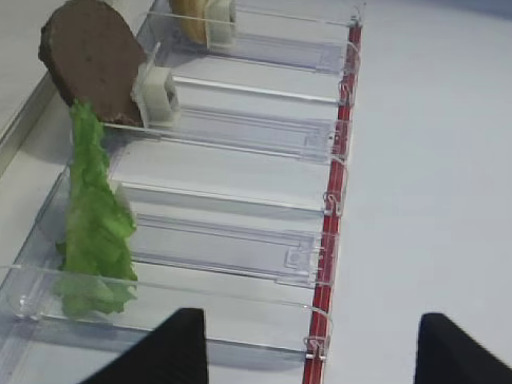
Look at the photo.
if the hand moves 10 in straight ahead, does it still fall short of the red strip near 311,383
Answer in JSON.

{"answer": false}

